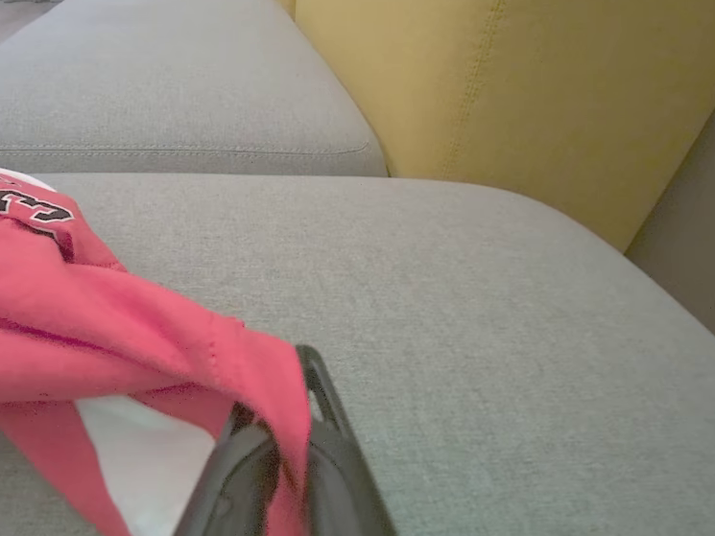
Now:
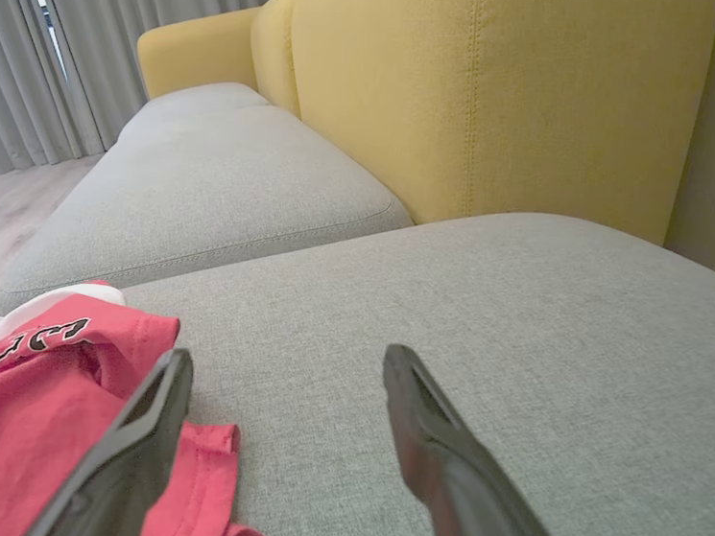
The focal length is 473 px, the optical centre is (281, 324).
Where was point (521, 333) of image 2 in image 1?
[477, 340]
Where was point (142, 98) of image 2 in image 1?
out of view
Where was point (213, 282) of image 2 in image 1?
[141, 193]
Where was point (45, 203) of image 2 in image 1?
out of view
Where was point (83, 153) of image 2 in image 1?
out of view
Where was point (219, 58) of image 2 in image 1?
out of view
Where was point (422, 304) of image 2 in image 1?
[376, 279]
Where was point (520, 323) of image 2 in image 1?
[478, 328]
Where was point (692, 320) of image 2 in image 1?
[656, 364]
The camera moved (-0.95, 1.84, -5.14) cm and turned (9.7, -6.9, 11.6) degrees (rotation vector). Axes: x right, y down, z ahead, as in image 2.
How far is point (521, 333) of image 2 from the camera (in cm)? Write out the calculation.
In image 1: (477, 340)
Lens distortion: small
With the camera's turn undone = (477, 340) rotated by (-9.7, 6.9, -11.6) degrees = (558, 375)
Parallax in y = 375 − 333 = 42 px
Pixels from centre = 375 − 324 = 51 px
Depth = (focal length × move down − pixels from centre × move ahead) ÷ parallax = (473 × 1.84 − 51 × (-5.14)) ÷ 42 = (870.32 − (-262.14)) ÷ 42 = 1132.46 ÷ 42 = 27.0 cm
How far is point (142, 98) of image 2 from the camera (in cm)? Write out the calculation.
In image 1: out of view, so can't triangulate
Depth by eye ≈ 324.0 cm
